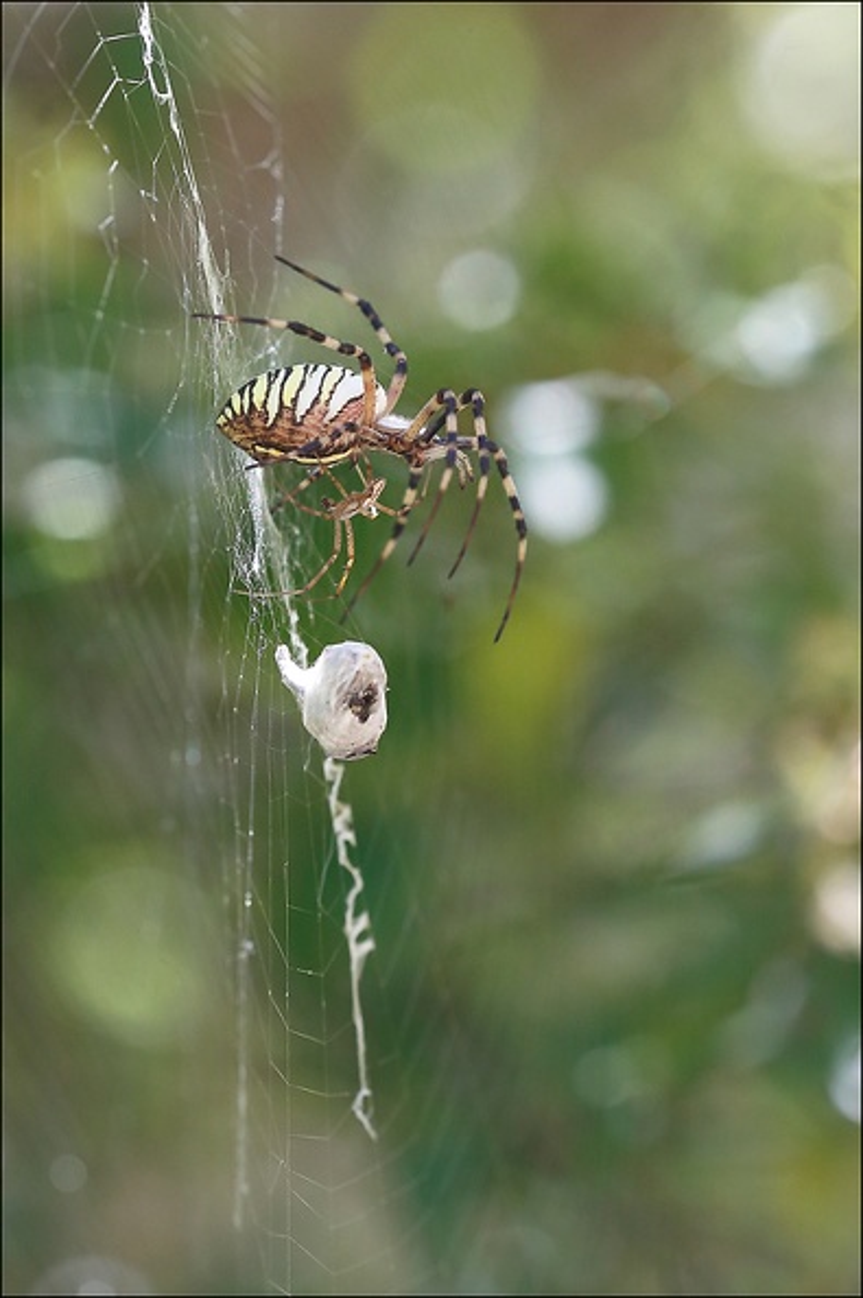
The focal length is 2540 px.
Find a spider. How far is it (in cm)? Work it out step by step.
Pixel: (359, 431)
Edge pixels: (193, 317), (525, 545)
Size in pixels = sqrt((525 - 193)^2 + (545 - 317)^2) = 403 px
Real size ≈ 2.8 cm
Depth = focal length * real size / size in pixels = 2540 * 2.8 / 403 = 17.6 cm
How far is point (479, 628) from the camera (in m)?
0.23
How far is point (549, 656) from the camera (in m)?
0.24
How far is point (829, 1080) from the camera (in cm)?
22.7
